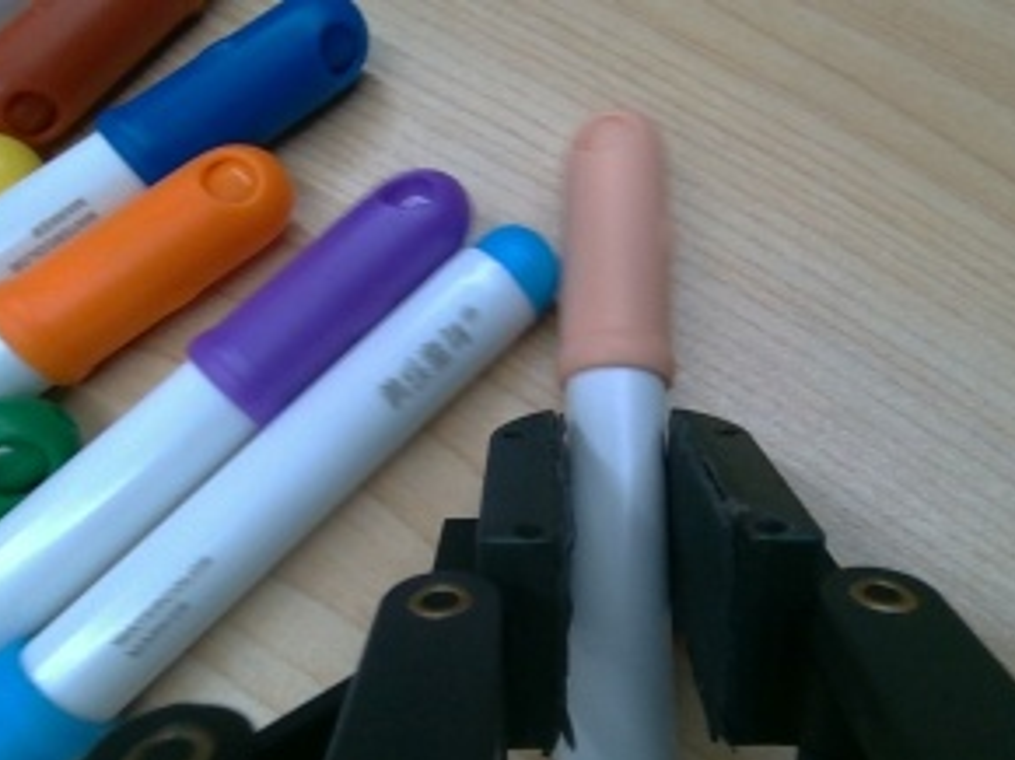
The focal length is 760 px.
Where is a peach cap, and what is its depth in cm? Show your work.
Location: (617, 264)
Edges: (561, 248), (670, 248)
Size in pixels = 670 − 561 = 109 px
Physical size ≈ 1.5 cm
Depth = focal length × physical size ÷ size in pixels = 760 × 1.5 ÷ 109 = 10.5 cm
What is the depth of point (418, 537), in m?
0.113
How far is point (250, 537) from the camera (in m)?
0.102
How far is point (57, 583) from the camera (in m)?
0.098
